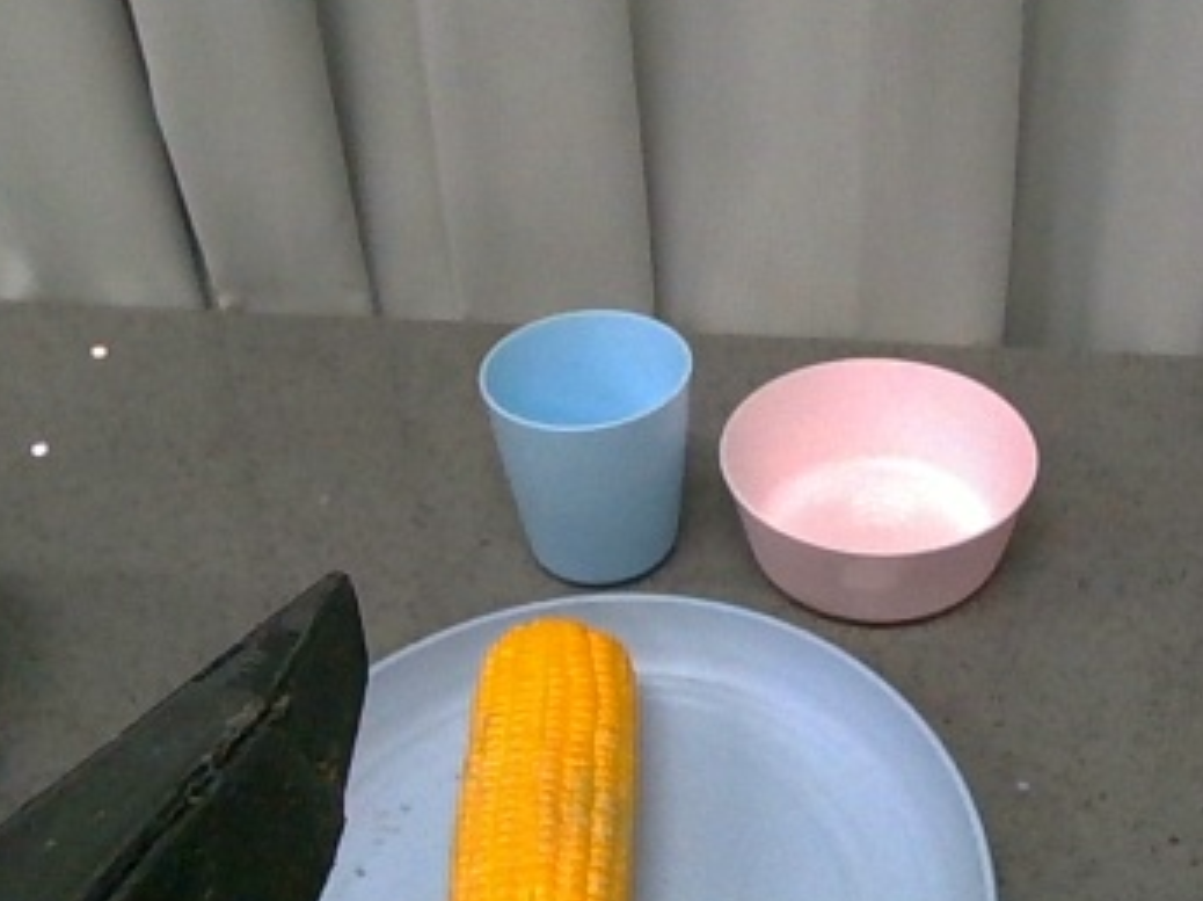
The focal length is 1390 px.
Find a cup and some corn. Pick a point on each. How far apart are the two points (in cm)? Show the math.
Cup: pixel (585, 387), depth ≈ 54.6 cm
Corn: pixel (547, 805), depth ≈ 38.1 cm
Offset across the image ≈ 10.6 cm
Depth offset = 54.6 - 38.1 = 16.5 cm
Total distance = sqrt(offset across the image^2 + depth offset^2) = sqrt(10.6^2 + 16.5^2) = 19.6 cm
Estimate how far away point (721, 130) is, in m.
0.63
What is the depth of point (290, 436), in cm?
60.9
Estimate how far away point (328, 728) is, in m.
0.09
